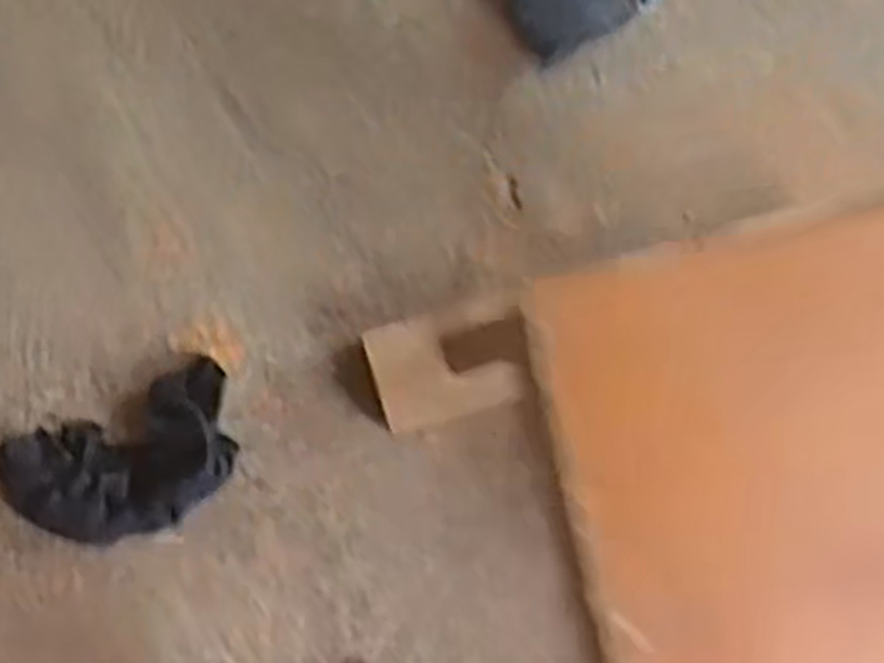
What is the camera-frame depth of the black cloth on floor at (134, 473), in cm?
115.0
